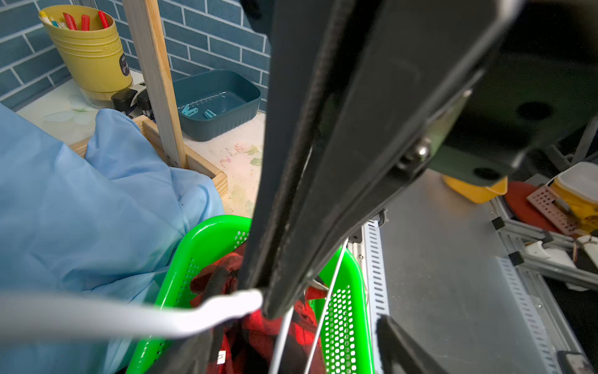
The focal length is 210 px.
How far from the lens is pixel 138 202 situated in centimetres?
30.1

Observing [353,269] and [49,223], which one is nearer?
[49,223]

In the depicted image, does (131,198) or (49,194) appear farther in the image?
(131,198)

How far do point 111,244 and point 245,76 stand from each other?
0.565 metres

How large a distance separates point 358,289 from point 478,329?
0.333m

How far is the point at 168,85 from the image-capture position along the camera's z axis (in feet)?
1.033

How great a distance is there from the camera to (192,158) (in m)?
0.418

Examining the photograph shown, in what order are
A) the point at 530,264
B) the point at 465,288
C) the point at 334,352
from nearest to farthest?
1. the point at 334,352
2. the point at 465,288
3. the point at 530,264

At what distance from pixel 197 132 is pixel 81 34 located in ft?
0.784

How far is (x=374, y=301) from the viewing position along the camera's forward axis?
15.88 inches

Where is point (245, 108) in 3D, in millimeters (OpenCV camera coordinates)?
(-126, -227, 558)

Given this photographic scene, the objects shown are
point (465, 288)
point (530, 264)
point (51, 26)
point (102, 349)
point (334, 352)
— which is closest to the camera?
point (102, 349)

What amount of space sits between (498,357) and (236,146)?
0.701 meters

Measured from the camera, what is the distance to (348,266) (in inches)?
12.61

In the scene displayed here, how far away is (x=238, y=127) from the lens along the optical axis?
1.904 feet

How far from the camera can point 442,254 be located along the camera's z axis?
0.513 metres

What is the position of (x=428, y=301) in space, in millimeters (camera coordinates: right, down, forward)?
(282, 196, 433)

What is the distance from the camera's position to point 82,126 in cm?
45.5

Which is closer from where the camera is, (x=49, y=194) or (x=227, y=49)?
(x=49, y=194)

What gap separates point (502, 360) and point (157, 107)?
2.523ft

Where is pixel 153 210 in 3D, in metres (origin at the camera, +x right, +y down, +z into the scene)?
(-0.207, 0.015, 0.311)

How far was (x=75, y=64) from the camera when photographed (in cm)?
41.7

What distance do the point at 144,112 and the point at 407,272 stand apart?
0.689 metres
